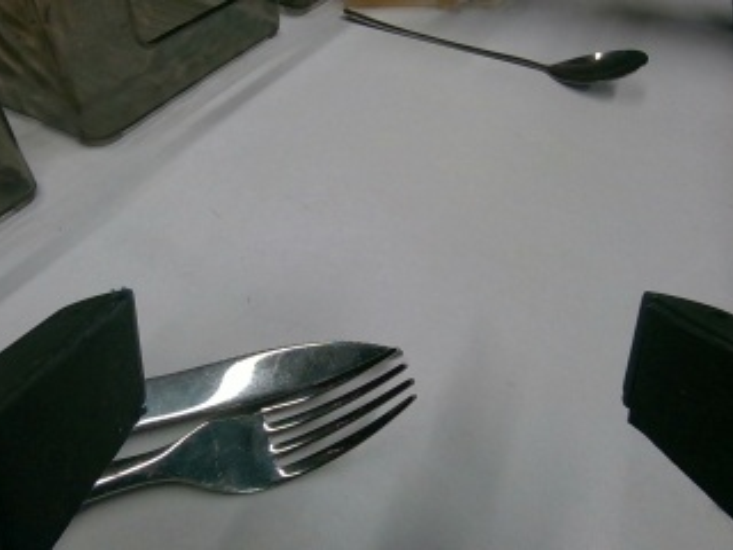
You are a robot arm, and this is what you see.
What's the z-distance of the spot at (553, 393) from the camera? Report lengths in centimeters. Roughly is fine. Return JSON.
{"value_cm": 16}

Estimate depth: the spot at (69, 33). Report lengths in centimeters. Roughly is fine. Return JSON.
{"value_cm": 18}

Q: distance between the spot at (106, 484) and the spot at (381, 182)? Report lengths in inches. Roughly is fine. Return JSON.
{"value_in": 6}

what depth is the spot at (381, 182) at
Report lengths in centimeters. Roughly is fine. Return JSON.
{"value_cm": 22}

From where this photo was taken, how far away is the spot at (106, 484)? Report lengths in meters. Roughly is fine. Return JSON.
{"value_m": 0.12}

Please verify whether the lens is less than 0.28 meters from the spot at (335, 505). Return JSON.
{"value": true}

